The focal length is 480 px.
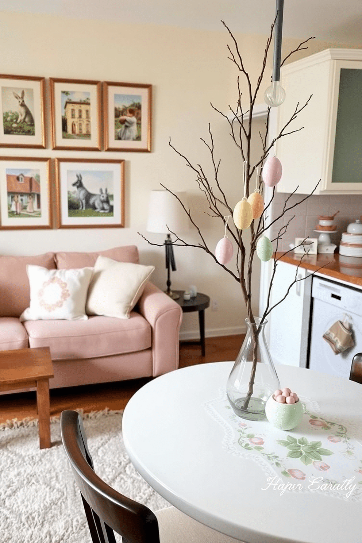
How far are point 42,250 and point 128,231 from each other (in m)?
0.70

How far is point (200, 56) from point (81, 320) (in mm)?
2314

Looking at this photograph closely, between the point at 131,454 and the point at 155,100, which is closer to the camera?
the point at 131,454

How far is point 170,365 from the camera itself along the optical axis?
327 centimetres

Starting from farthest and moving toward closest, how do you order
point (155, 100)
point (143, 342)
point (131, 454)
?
point (155, 100), point (143, 342), point (131, 454)

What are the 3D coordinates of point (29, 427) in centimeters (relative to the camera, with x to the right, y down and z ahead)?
(-87, 89, 278)

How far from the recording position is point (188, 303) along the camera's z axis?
373 centimetres

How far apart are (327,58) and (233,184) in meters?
1.41

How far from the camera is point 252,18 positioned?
138 inches

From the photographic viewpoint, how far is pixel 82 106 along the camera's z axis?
3.68m

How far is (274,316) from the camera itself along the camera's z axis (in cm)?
360

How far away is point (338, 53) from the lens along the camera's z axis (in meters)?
3.02

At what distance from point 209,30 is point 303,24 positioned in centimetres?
73

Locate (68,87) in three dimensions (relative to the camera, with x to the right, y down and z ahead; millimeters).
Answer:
(-839, -1379, 3621)

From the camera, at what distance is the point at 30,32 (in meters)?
3.48

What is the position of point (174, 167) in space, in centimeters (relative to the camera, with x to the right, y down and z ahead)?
(-5, -86, 401)

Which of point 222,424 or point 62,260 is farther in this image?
point 62,260

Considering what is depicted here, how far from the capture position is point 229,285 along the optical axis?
4367mm

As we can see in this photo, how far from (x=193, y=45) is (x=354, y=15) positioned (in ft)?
3.96

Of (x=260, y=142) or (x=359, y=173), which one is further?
(x=260, y=142)

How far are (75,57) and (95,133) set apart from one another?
56 centimetres

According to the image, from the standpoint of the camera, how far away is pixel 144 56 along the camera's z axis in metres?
3.77

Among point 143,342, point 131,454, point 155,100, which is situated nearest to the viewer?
point 131,454
